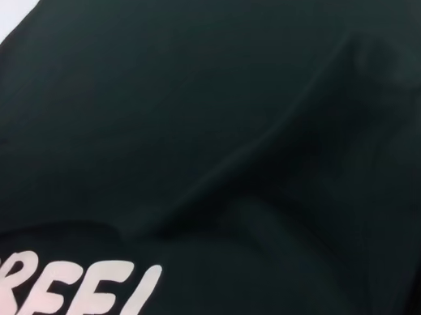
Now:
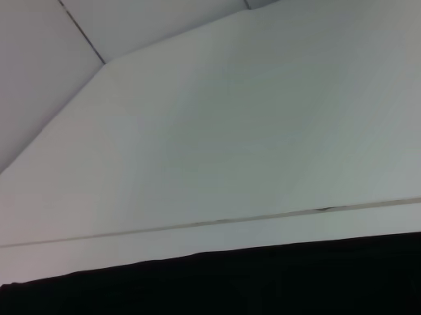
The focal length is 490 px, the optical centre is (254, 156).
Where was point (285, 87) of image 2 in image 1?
out of view
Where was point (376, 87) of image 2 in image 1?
out of view
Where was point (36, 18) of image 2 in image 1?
out of view
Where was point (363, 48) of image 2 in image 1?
out of view
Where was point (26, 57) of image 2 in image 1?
out of view
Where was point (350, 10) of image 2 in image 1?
out of view
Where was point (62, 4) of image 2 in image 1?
out of view
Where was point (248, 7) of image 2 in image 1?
out of view
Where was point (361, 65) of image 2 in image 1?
out of view
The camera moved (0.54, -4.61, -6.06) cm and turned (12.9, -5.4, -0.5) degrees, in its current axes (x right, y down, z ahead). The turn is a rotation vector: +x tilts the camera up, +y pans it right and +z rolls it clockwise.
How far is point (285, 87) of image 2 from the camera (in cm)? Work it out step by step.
Match in image 1: out of view, so can't triangulate
Depth ≈ 64.7 cm
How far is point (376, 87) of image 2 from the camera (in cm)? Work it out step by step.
Match in image 1: out of view, so can't triangulate
Depth ≈ 54.0 cm
